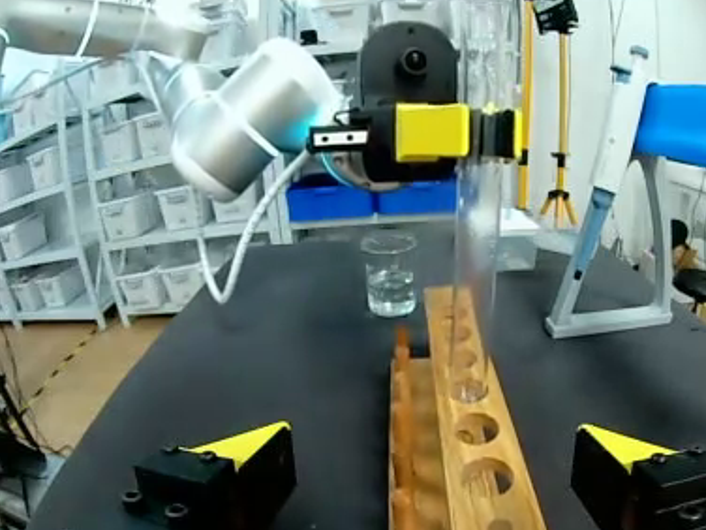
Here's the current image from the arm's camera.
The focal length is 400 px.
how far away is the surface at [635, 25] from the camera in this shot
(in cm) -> Depth: 179.2 cm.
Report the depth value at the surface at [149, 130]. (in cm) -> It's roughly 185.5 cm from the lens.
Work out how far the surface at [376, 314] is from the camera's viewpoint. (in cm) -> 47.2 cm.
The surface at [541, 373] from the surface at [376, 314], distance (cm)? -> About 21.0 cm.
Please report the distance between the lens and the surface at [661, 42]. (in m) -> The depth is 1.794 m.
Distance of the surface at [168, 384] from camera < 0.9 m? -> yes
